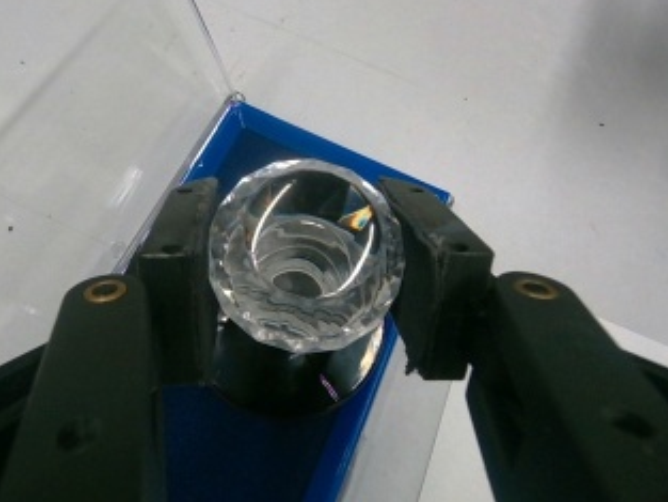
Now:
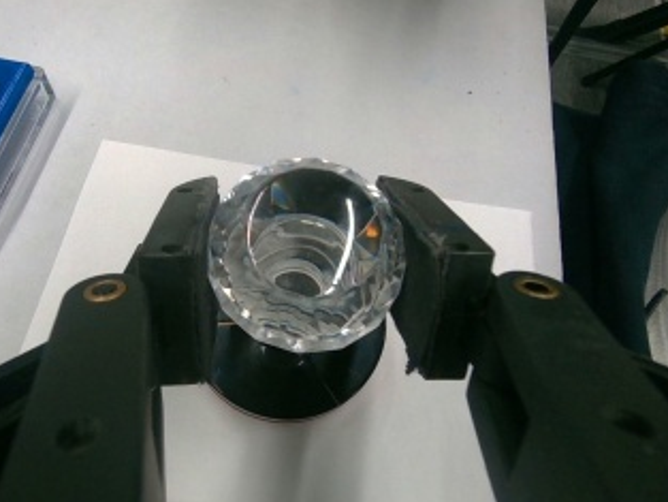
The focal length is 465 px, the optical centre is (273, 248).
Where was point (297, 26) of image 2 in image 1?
[658, 181]
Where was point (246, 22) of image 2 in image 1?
[608, 166]
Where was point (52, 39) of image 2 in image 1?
[426, 147]
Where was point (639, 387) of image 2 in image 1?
on the gripper
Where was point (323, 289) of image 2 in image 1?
moved
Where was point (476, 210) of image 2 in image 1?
out of view
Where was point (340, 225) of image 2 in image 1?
moved
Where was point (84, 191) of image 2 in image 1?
hidden
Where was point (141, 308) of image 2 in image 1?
on the gripper
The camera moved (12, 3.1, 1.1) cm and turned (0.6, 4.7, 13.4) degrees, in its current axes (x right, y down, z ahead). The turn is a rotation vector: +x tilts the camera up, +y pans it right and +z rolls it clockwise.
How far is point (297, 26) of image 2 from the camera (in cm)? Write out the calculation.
In image 1: (658, 181)
Lens distortion: small
Without the rotation = (658, 181) rotated by (-0.6, -4.7, -13.4) degrees = (574, 112)
Shift in x = 574 - 297 = 277 px
Pixels from centre = 574 - 273 = 301 px
Depth = (focal length · move right - pixels from centre · move ahead) / shift = (465 · 12 - 301 · 1.1) / 277 = (5580 - 331.1) / 277 = 5248.9 / 277 = 18.9 cm
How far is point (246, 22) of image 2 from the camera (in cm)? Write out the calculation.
In image 1: (608, 166)
Lens distortion: small
Without the rotation = (608, 166) rotated by (-0.6, -4.7, -13.4) degrees = (527, 108)
Shift in x = 527 - 246 = 281 px
Pixels from centre = 527 - 273 = 254 px
Depth = (focal length · move right - pixels from centre · move ahead) / shift = (465 · 12 - 254 · 1.1) / 281 = (5580 - 279.4) / 281 = 5300.6 / 281 = 18.9 cm
